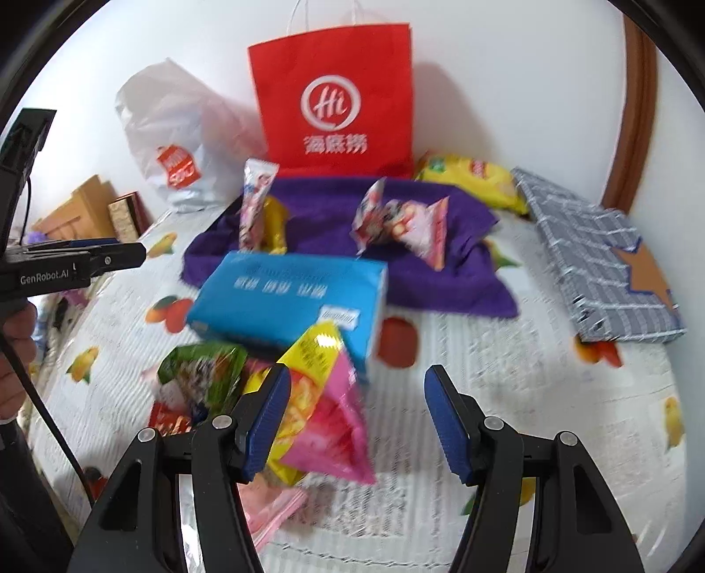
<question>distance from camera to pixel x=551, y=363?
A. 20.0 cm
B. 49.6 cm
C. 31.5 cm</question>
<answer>A.</answer>
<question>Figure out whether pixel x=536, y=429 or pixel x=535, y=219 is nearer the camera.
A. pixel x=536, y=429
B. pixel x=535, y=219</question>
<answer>A.</answer>
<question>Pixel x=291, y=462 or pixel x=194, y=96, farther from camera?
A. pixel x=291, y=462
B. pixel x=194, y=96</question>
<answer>B.</answer>
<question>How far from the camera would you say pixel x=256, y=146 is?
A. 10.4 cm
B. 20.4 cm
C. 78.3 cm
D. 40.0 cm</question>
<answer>D.</answer>
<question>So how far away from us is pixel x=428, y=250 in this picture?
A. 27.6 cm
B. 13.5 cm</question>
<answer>A.</answer>
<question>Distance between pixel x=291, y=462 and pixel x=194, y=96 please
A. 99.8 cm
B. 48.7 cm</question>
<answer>B.</answer>
